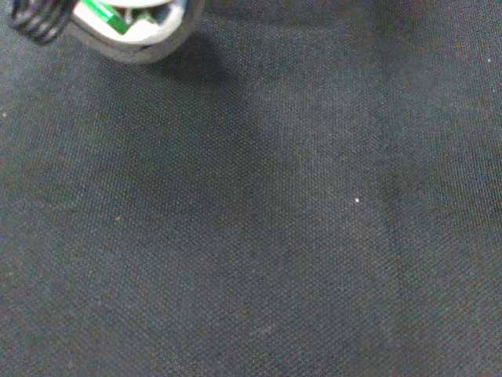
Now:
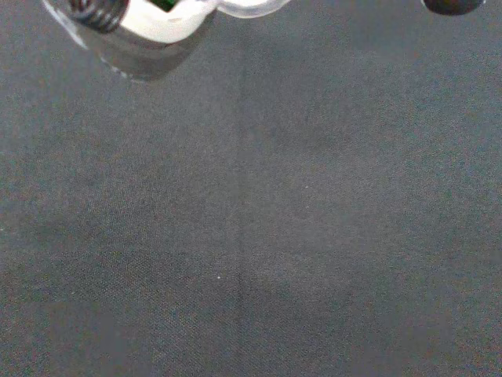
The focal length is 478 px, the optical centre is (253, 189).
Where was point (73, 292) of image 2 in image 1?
[114, 218]
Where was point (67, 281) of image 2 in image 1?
[104, 200]
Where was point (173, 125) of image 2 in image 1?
out of view
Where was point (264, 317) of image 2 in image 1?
[435, 271]
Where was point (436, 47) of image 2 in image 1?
out of view
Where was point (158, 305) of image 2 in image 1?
[253, 244]
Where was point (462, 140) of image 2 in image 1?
out of view
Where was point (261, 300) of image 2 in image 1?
[427, 242]
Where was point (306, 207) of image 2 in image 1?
[489, 94]
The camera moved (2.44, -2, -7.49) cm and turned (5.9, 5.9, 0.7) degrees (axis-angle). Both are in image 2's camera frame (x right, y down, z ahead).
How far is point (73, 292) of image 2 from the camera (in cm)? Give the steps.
In image 1: (114, 218)
Lens distortion: small
Without the rotation = (114, 218) rotated by (-5.9, -5.9, -0.7) degrees = (57, 272)
Parallax in y = 272 - 292 = -20 px
Pixels from centre = 272 - 189 = 83 px
Depth = (focal length × move down - pixels from centre × move ahead) / parallax = (478 × (-2) - 83 × (-7.49)) / (-20) = (-956 - (-621.67)) / (-20) = -334.33 / (-20) = 16.7 cm
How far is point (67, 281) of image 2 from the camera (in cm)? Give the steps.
In image 1: (104, 200)
Lens distortion: small
Without the rotation = (104, 200) rotated by (-5.9, -5.9, -0.7) degrees = (47, 253)
Parallax in y = 253 - 281 = -28 px
Pixels from centre = 253 - 189 = 64 px
Depth = (focal length × move down - pixels from centre × move ahead) / parallax = (478 × (-2) - 64 × (-7.49)) / (-28) = (-956 - (-479.36)) / (-28) = -476.64 / (-28) = 17.0 cm
